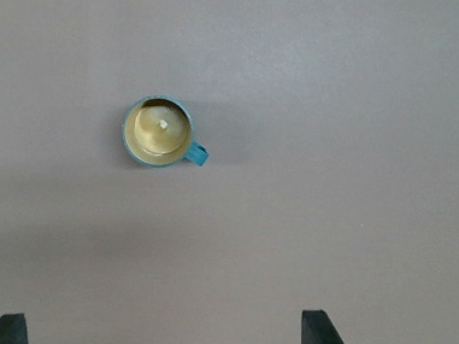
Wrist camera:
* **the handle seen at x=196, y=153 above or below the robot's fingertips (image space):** above
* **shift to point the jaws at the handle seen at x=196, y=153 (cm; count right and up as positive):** [+1.6, +0.5]
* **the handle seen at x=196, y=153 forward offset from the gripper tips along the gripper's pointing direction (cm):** 43.8
